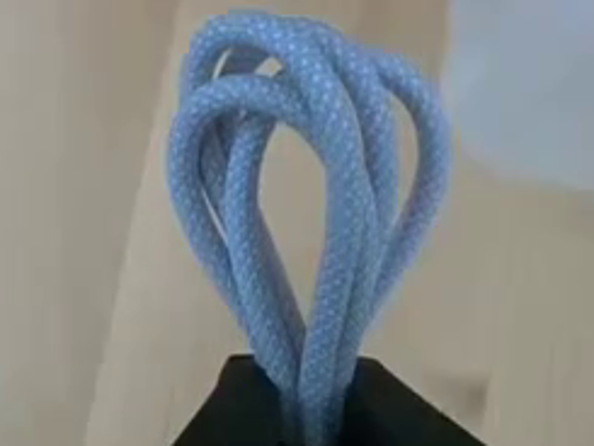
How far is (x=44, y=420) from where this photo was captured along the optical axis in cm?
18.1

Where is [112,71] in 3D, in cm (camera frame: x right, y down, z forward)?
(-4.8, -3.9, 20.1)

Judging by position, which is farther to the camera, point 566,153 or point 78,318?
point 566,153

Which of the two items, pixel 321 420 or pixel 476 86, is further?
pixel 476 86

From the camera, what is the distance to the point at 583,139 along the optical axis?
21.7 centimetres

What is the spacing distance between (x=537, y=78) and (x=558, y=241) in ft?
0.145

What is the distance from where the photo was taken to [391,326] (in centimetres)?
20.0

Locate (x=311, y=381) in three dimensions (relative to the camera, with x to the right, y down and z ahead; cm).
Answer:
(0.2, 1.8, 9.1)

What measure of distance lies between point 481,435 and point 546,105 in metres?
0.089

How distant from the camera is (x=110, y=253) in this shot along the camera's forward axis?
192mm

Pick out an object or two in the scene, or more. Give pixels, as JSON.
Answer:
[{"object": "pale grey coiled cable", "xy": [304, 183]}]

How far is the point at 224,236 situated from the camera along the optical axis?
9.4 cm

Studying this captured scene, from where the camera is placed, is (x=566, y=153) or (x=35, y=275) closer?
(x=35, y=275)

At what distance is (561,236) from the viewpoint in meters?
0.213

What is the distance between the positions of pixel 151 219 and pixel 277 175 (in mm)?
34

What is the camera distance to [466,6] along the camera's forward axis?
0.721ft

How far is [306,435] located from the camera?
0.091m
